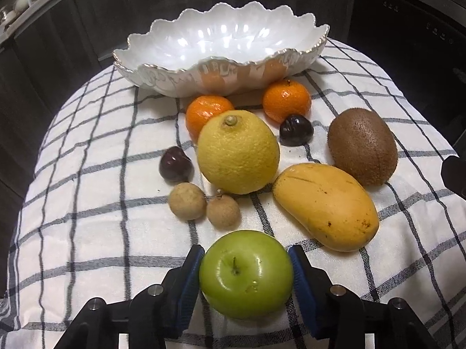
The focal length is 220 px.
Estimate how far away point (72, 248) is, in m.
0.141
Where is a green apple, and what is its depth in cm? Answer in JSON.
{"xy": [245, 274], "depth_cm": 8.8}
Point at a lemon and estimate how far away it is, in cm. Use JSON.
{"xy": [238, 154], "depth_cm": 11.7}
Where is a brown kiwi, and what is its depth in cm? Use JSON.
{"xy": [362, 145], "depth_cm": 13.4}
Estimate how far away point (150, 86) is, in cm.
17.8
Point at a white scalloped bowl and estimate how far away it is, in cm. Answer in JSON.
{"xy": [222, 51], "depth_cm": 28.8}
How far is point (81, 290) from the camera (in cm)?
12.3
